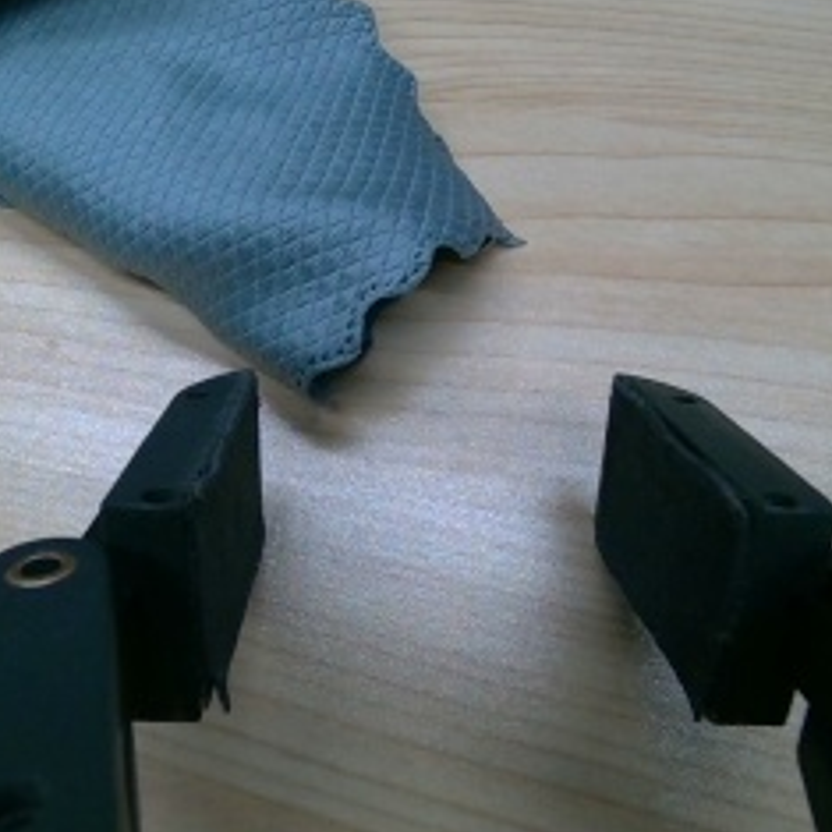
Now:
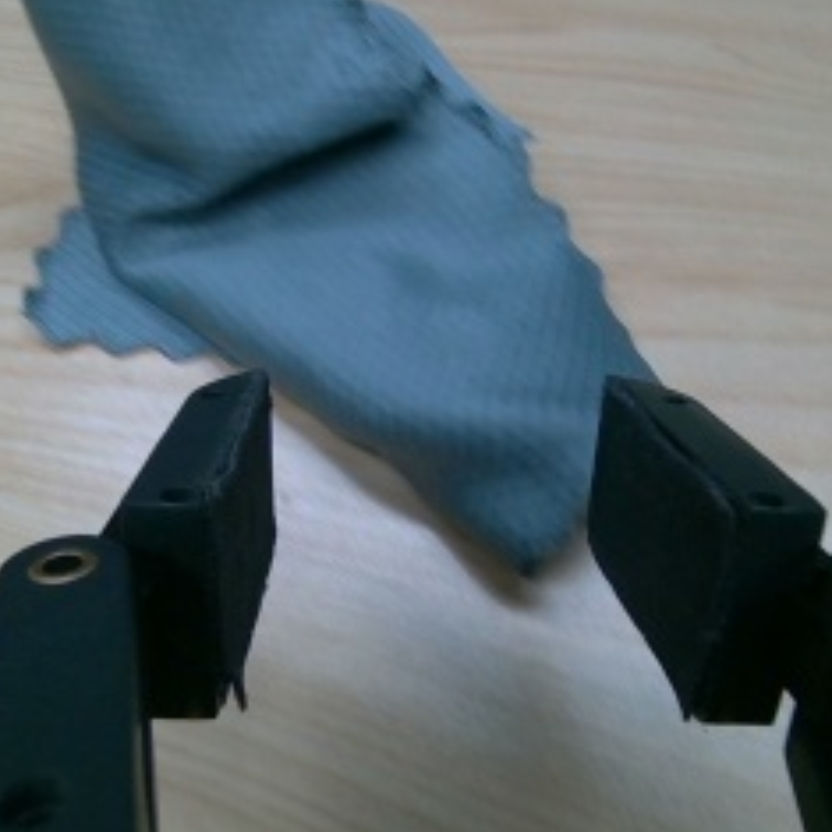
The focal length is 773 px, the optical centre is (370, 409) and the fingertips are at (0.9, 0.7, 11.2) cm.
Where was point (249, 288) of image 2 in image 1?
[4, 105]
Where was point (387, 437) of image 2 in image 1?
[158, 258]
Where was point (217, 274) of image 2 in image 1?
out of view
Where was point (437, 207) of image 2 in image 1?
[225, 8]
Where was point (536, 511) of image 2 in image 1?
[321, 321]
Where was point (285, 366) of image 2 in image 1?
[40, 186]
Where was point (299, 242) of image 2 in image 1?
[65, 53]
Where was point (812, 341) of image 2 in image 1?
[649, 155]
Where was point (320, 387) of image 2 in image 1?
[79, 205]
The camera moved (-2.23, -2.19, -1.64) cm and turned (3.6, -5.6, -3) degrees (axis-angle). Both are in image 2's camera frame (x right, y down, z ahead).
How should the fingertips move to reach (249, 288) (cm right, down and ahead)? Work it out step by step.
Same point in image 1: (4, 105)
Lens distortion: small
Corrected for the turn = (4, 105) rotated by (-3.6, 5.6, 3) degrees = (114, 155)
Parallax in x = 114 - 249 = -135 px
Pixels from centre = 114 - 370 = -256 px
Depth = (focal length × move right - pixels from centre × move ahead) / parallax = (773 × (-2.23) - (-256) × (-1.64)) / (-135) = (-1723.79 - 419.84) / (-135) = -2143.63 / (-135) = 15.9 cm
Right of the camera = (x - centre x) × depth / focal length = (249 - 370) × 15.9 / 773 = -2.5 cm
Down from the camera = (y - centre y) × depth / focal length = (288 - 409) × 15.9 / 773 = -2.5 cm
Offset = (right, down, depth) - fingertips = (-2.5, -2.5, 15.9) - (0.9, 0.7, 11.2) = (-3.4, -3.2, 4.7) cm
Between the fingers? no
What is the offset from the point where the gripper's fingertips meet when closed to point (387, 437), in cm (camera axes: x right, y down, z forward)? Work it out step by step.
Same point in image 1: (158, 258)
Lens distortion: small
Corrected for the turn = (158, 258) rotated by (-3.6, 5.6, 3) degrees = (246, 302)
Parallax in x = 246 - 387 = -141 px
Pixels from centre = 246 - 370 = -124 px
Depth = (focal length × move right - pixels from centre × move ahead) / parallax = (773 × (-2.23) - (-124) × (-1.64)) / (-141) = (-1723.79 - 203.36) / (-141) = -1927.15 / (-141) = 13.7 cm
Right of the camera = (x - centre x) × depth / focal length = (387 - 370) × 13.7 / 773 = 0.3 cm
Down from the camera = (y - centre y) × depth / focal length = (437 - 409) × 13.7 / 773 = 0.5 cm
Offset = (right, down, depth) - fingertips = (0.3, 0.5, 13.7) - (0.9, 0.7, 11.2) = (-0.6, -0.2, 2.5) cm
Between the fingers? no
